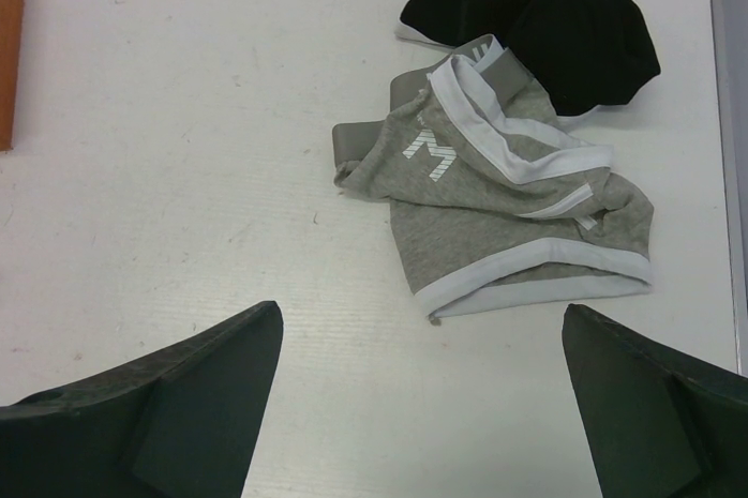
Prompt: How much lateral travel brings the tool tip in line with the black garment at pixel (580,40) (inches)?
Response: Right: 4.4 inches

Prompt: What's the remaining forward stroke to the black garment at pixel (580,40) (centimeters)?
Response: 25.2 centimeters

